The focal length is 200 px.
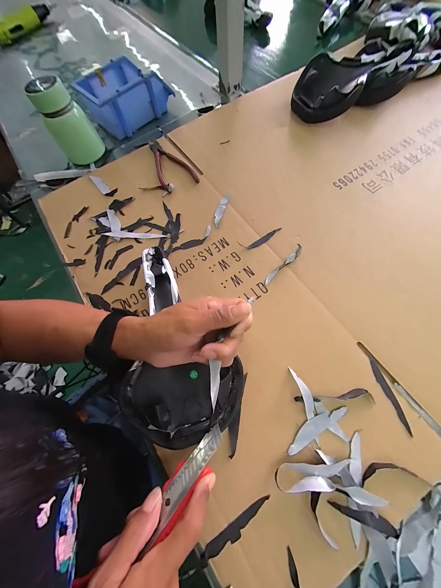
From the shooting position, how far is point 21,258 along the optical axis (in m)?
1.48

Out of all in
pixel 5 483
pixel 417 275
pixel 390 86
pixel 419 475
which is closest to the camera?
pixel 5 483

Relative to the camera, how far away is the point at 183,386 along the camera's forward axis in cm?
24.6

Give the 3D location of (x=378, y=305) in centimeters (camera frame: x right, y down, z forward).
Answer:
(23.7, 1.7, 29.9)

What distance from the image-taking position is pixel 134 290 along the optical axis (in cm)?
32.0

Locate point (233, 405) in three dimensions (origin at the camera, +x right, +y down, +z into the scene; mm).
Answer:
(16, 134, 239)

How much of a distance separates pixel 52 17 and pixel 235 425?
53.58 inches

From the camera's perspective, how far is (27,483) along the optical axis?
0.413ft

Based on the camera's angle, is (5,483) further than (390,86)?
No

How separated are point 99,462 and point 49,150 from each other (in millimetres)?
757

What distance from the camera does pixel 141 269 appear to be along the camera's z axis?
1.082ft

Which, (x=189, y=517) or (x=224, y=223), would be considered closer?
(x=189, y=517)

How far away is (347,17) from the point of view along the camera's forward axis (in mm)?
613

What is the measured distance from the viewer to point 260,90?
46.4 centimetres

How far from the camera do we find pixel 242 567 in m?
0.21

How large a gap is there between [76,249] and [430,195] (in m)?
0.63

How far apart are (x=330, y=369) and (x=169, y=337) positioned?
0.21m

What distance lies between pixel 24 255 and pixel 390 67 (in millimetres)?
2087

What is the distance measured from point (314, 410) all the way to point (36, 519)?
0.26 metres

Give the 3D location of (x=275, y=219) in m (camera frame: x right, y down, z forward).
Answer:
(0.095, -0.129, 0.344)

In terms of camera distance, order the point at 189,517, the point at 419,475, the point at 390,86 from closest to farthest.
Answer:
the point at 189,517 < the point at 419,475 < the point at 390,86

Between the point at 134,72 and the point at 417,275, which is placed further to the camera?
the point at 134,72

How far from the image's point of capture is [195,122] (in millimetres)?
462
